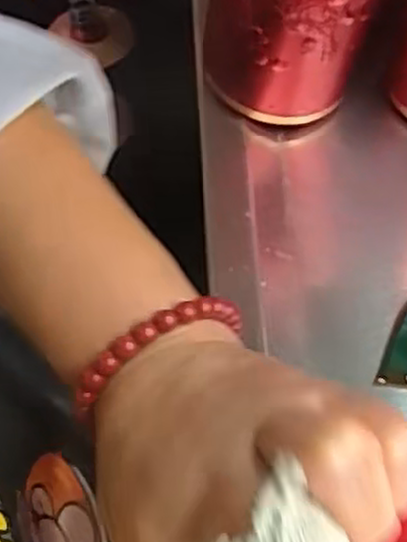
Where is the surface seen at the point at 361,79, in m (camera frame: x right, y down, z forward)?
(0.087, -0.105, 0.424)

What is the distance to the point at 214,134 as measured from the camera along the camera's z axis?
438 mm

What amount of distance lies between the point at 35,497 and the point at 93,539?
0.051 metres

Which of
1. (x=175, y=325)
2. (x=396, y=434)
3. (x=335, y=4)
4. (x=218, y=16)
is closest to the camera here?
(x=396, y=434)

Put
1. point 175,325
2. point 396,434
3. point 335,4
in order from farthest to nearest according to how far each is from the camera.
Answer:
point 335,4, point 175,325, point 396,434

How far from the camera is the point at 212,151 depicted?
0.446m

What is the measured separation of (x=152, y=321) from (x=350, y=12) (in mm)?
195

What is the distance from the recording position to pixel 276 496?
0.522 ft

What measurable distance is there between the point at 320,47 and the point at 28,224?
0.183m

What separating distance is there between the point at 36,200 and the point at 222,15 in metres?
0.167

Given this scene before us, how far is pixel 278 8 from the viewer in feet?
1.157

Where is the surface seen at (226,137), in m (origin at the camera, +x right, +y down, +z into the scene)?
(0.013, -0.074, 0.431)

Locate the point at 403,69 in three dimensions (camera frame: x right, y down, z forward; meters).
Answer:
(0.108, -0.108, 0.415)

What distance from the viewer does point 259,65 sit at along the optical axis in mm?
384

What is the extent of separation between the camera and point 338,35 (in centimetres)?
37.0

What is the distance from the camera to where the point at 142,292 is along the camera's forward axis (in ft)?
0.838

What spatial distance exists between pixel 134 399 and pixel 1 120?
0.112 meters

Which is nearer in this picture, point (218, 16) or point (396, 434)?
point (396, 434)

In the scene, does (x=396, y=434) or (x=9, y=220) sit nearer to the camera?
(x=396, y=434)

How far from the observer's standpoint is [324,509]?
0.165m

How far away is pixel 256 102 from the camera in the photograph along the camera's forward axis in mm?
405

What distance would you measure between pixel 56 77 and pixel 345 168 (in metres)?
0.200

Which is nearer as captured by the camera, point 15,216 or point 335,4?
point 15,216
